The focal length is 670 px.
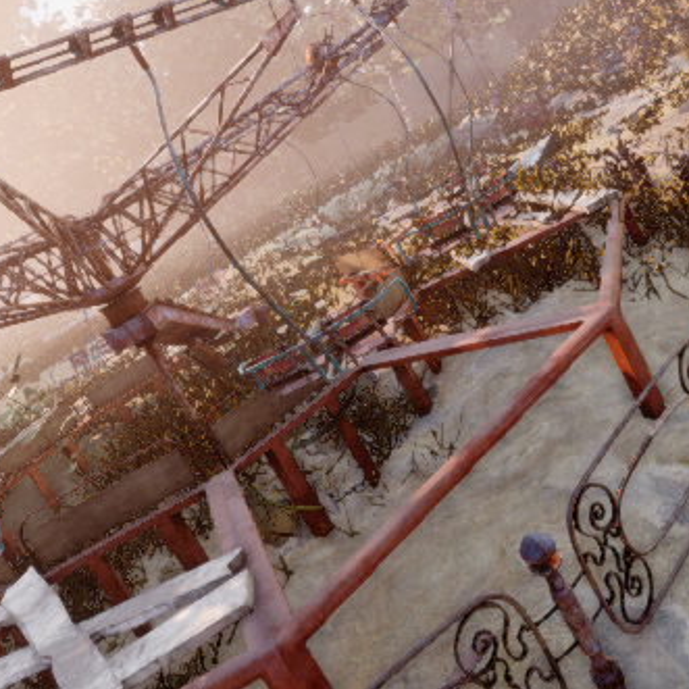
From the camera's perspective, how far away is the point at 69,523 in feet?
20.1

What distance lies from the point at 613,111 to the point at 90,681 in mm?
19998

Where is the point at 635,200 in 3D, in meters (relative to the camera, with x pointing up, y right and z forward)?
(1.92, 3.87, 8.47)

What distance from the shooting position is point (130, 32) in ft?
13.5

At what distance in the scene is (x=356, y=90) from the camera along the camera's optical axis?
48.8 meters

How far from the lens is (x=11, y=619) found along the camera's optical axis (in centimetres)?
565

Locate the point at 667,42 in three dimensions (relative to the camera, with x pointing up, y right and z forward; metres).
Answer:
(12.11, 12.97, 24.62)

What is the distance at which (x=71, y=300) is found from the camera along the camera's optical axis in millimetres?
7992

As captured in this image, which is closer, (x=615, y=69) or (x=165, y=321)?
(x=165, y=321)

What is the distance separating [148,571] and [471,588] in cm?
451

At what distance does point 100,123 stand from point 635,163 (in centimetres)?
7112

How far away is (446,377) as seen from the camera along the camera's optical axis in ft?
25.3

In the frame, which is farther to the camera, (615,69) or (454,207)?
(615,69)

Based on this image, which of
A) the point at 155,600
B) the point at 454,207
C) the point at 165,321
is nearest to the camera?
the point at 155,600

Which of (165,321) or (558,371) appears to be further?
(165,321)

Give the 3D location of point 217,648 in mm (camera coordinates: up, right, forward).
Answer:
(-2423, -1023, 5991)

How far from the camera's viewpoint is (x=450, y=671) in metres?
4.24

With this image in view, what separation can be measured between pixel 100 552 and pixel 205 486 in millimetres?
1022

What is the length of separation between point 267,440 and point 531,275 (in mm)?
4121

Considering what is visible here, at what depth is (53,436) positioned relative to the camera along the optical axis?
11.4m

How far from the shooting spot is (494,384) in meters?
6.73

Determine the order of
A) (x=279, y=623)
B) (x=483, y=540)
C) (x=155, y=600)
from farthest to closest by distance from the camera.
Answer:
(x=483, y=540) → (x=155, y=600) → (x=279, y=623)

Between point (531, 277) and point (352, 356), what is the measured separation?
4.05 m
